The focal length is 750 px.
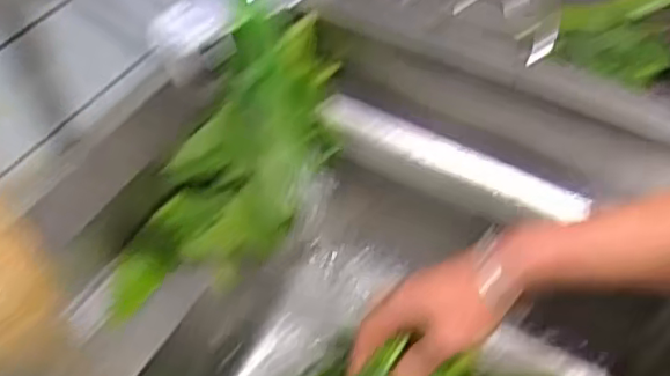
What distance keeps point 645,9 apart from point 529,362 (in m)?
0.505

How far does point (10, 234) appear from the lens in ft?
1.665

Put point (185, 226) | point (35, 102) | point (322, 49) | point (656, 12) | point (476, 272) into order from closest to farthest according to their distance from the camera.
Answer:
point (476, 272), point (35, 102), point (185, 226), point (322, 49), point (656, 12)

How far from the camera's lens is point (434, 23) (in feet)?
2.532

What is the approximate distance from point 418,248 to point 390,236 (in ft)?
0.112

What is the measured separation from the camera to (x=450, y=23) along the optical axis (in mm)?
752

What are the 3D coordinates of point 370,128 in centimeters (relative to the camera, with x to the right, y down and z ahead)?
(3.9, -6.4, 80.5)

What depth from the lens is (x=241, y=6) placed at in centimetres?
37.7

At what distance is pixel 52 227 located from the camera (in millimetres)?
787

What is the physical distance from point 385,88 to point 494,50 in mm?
142

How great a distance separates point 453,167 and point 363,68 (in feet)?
0.505

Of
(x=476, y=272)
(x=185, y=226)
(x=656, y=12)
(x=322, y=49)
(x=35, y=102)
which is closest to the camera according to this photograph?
(x=476, y=272)

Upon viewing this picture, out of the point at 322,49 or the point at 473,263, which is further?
the point at 322,49

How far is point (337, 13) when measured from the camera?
79.3 cm

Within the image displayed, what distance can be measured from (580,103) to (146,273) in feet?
1.415

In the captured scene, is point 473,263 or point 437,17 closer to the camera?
point 473,263

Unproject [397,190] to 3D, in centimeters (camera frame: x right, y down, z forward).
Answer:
(6.7, 0.2, 79.2)

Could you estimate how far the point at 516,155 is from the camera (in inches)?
31.30

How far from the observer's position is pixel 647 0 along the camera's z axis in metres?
0.969

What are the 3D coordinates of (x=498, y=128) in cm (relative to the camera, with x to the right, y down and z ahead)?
(17.3, -6.3, 78.1)

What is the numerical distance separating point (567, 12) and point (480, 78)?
28.0cm

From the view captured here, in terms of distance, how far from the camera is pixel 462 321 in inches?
19.07

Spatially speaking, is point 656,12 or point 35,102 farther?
point 656,12
